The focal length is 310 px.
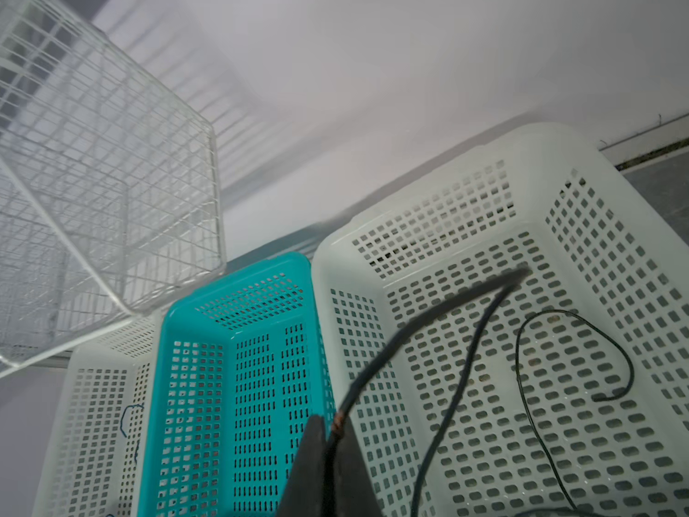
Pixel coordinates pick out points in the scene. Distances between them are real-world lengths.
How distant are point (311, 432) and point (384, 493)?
22.3 centimetres

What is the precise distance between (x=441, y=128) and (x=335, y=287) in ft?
0.60

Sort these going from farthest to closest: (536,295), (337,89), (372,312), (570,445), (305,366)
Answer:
(305,366) → (372,312) → (536,295) → (570,445) → (337,89)

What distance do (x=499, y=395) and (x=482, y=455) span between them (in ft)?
0.18

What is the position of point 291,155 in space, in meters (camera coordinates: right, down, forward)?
(-0.053, -0.095, 0.303)

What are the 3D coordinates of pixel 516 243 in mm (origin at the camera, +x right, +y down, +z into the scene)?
(183, -15, 344)

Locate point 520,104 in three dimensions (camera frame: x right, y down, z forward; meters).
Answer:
(0.158, -0.131, 0.290)

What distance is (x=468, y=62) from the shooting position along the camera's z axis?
248mm

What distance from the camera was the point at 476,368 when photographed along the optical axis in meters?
0.33

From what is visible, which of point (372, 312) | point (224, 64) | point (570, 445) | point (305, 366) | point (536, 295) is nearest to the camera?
point (224, 64)

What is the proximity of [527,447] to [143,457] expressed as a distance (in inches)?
16.57

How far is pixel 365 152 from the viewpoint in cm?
31.2

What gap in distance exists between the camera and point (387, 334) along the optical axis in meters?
0.37

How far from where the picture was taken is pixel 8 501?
55.2cm

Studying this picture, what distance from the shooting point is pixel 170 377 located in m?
0.41

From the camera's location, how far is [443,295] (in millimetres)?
362

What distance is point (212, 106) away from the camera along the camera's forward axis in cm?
24.6

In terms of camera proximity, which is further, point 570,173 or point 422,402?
point 422,402

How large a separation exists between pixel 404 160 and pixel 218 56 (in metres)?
0.19

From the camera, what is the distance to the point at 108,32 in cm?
19.0

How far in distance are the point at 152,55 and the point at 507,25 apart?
25.3cm

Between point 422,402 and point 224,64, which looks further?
point 422,402
